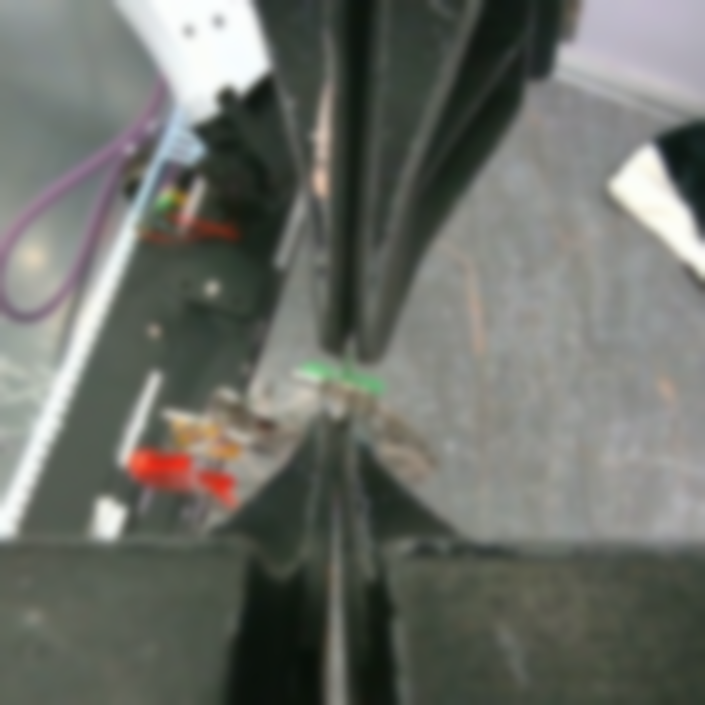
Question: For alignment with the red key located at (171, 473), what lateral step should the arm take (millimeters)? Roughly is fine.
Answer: 49 millimetres left

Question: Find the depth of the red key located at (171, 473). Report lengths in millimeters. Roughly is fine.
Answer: 185 millimetres

